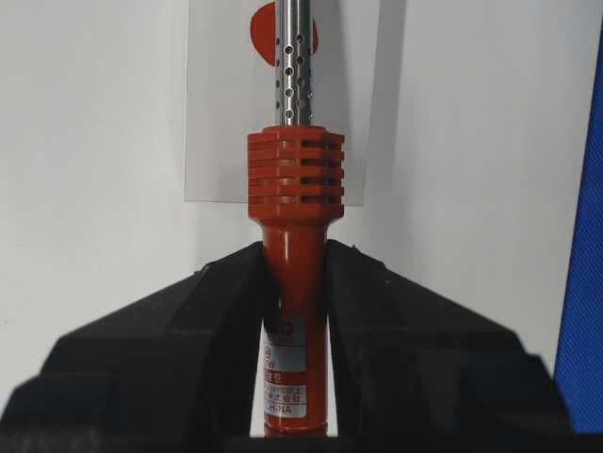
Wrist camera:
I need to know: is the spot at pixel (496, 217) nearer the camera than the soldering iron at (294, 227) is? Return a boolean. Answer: false
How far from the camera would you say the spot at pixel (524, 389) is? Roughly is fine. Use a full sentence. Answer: The spot at pixel (524, 389) lies at roughly 0.07 metres from the camera.
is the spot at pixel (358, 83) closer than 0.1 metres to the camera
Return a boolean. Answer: false
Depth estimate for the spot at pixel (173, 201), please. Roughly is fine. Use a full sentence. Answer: The spot at pixel (173, 201) sits 0.20 metres from the camera.
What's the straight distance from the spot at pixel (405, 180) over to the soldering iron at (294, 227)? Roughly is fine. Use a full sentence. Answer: The vector from the spot at pixel (405, 180) to the soldering iron at (294, 227) has a length of 0.07 metres.
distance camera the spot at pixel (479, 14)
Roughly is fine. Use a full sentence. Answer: The spot at pixel (479, 14) appears at a camera distance of 0.20 metres.
